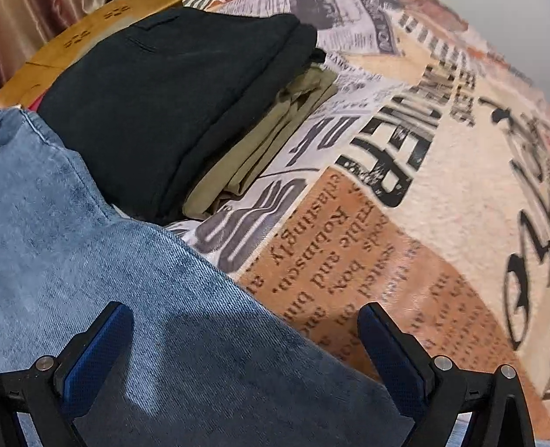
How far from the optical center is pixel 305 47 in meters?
0.187

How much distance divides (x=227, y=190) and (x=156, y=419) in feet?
0.386

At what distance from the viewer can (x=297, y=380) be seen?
9.4 centimetres

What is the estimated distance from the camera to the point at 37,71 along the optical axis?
36.1 centimetres

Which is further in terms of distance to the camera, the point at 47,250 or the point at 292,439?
the point at 47,250

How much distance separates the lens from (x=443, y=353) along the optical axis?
0.107 meters

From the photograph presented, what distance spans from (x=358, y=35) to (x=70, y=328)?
40.4cm

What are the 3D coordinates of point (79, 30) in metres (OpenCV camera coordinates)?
(-0.491, -0.524, 0.431)

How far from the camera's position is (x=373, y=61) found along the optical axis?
0.893ft

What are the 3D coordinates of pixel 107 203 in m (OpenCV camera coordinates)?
(-0.101, -0.013, 0.141)

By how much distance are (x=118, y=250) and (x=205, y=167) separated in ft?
0.210

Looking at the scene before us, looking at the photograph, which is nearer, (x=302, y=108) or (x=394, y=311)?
(x=394, y=311)

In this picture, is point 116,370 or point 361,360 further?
point 361,360

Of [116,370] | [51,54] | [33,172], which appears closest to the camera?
[116,370]

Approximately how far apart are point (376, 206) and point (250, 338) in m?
0.086

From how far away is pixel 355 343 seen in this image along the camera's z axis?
11.0cm

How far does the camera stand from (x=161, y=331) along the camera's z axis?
0.096 m

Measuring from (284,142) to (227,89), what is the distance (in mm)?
52

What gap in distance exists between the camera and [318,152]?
0.149 meters

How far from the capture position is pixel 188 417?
3.10 inches

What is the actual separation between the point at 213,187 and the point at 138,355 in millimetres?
93

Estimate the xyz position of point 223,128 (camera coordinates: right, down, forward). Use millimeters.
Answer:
(-28, -54, 144)

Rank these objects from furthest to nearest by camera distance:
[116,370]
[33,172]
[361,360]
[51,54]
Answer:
[51,54] > [33,172] > [361,360] > [116,370]
